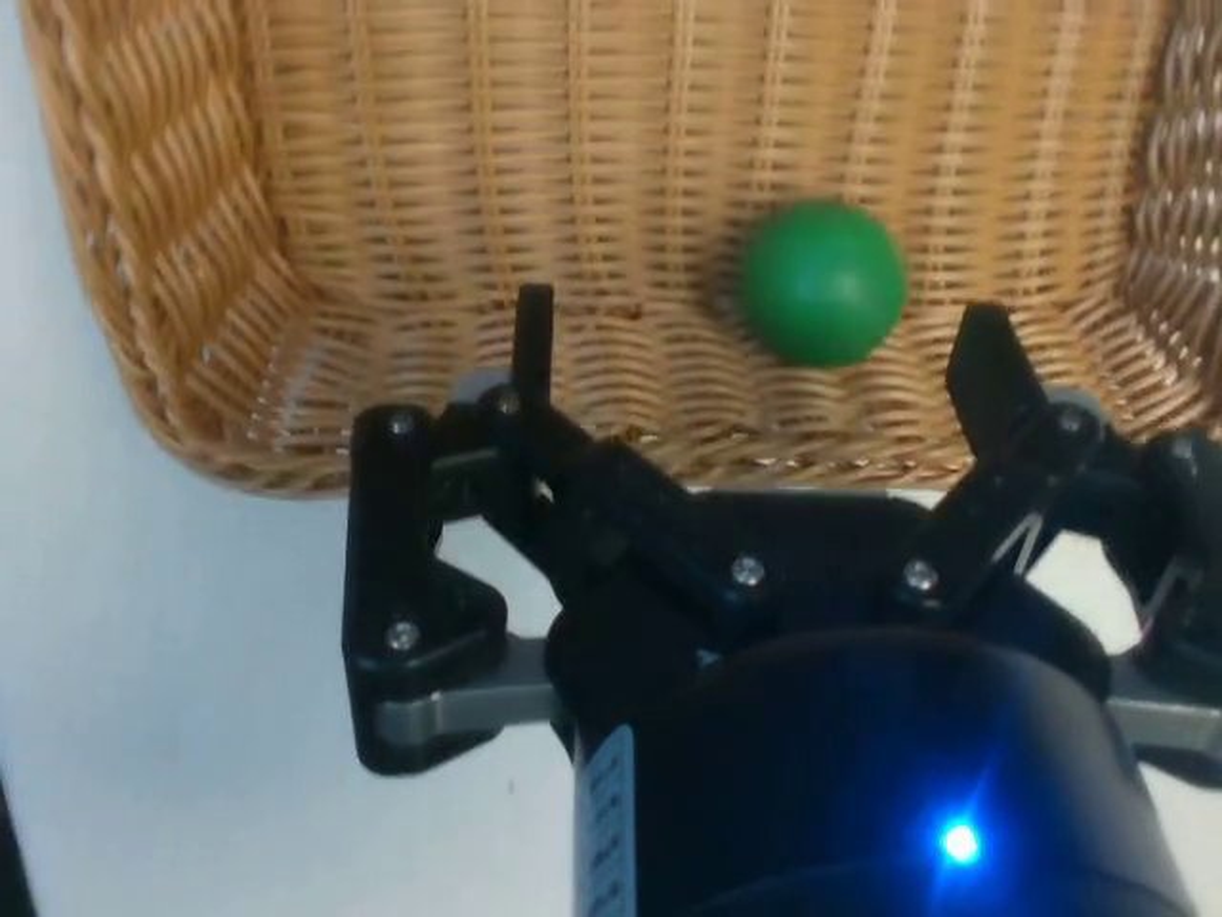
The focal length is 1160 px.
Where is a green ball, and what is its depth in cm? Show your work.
Position in the image: (825, 285)
Endpoints: (823, 201), (823, 365)
Span in pixels = 365 − 201 = 164 px
Physical span ≈ 4.4 cm
Distance = focal length × physical span ÷ span in pixels = 1160 × 4.4 ÷ 164 = 31.1 cm
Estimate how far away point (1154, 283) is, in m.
0.330
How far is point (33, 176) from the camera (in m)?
0.326
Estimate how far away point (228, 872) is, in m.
0.447
